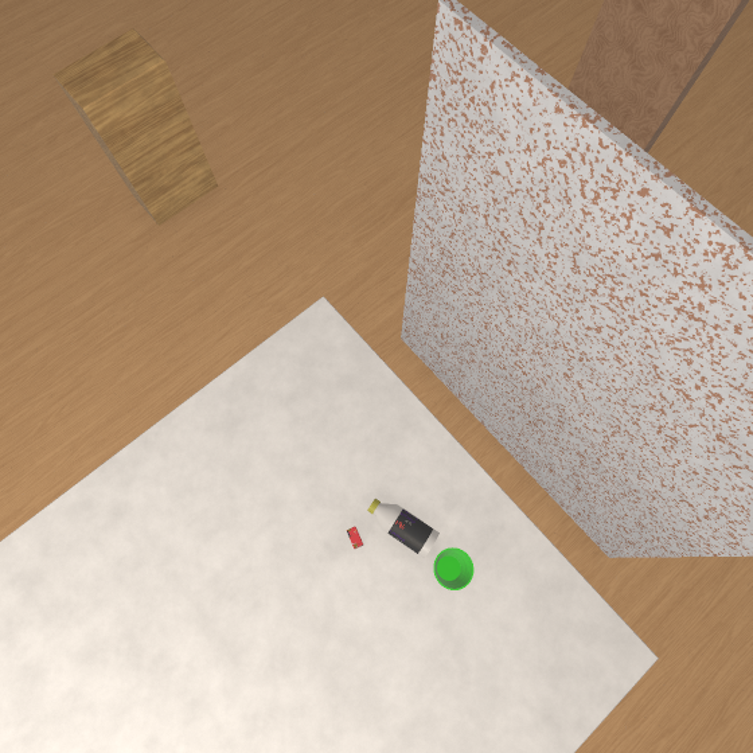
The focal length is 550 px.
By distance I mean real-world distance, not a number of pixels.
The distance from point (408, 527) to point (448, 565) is 12.2 cm.
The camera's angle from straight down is 19 degrees.
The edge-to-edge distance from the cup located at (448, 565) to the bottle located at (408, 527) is 1.8 cm.
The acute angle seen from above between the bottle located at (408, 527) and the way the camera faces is 57 degrees.
